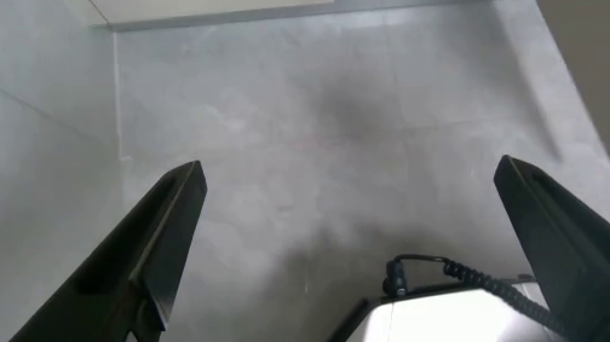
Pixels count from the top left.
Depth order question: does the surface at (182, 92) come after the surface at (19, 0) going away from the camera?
Yep.
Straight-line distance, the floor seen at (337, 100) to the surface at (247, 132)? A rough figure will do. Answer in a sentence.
The surface at (247, 132) lies at a distance from the floor seen at (337, 100) of about 19 cm.
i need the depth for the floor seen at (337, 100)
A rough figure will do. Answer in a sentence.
From where the picture was taken, the floor seen at (337, 100) is about 78 cm away.
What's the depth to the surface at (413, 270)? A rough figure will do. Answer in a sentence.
The camera sees the surface at (413, 270) at a depth of 66 cm.
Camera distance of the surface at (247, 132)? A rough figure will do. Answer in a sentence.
The z-distance from the camera to the surface at (247, 132) is 76 cm.
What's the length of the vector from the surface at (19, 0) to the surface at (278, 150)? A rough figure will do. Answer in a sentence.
The surface at (19, 0) and the surface at (278, 150) are 43 cm apart.
